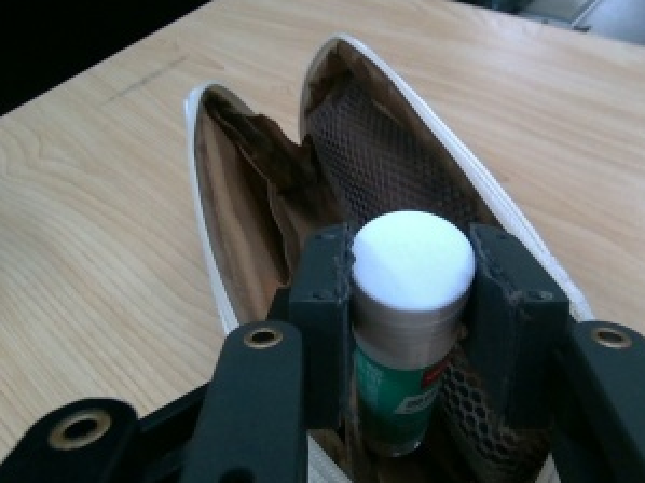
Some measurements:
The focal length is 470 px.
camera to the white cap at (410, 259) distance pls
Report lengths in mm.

roughly 92 mm

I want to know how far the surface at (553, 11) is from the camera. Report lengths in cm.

roughly 162.6 cm

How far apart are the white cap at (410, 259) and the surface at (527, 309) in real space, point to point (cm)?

roughly 2.7 cm

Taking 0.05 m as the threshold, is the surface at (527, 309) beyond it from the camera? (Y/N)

Y

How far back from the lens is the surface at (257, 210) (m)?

roughly 0.199 m

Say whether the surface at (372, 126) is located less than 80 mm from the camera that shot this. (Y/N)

N

